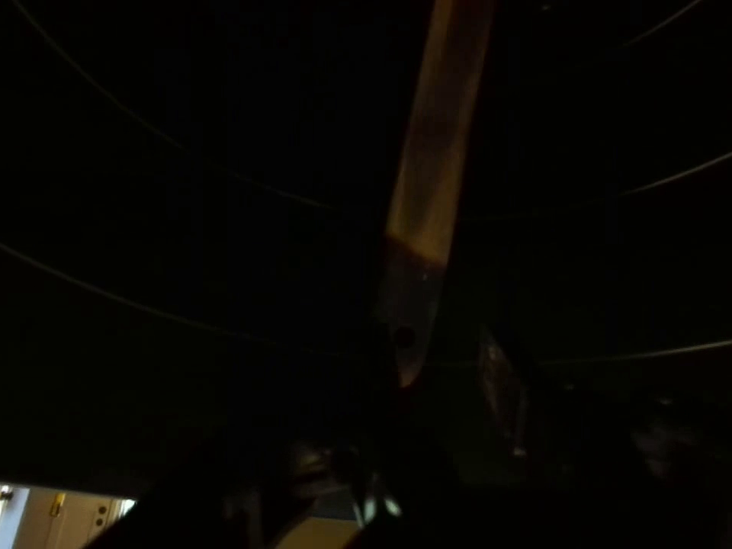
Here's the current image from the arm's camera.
> which of pixel column 473, row 307 and pixel column 132, row 510 does the camera see from farther away
pixel column 473, row 307
> which of pixel column 314, row 486 and pixel column 427, row 235 does the camera see from farther away
pixel column 427, row 235
> which of pixel column 437, row 262 and pixel column 4, row 518 does the camera see from farther away
pixel column 4, row 518
> Is pixel column 383, row 305 more distant from the camera than 0.067 m?
yes
> So how far is pixel column 427, row 235 from pixel column 4, row 518 (m)?
3.144 m
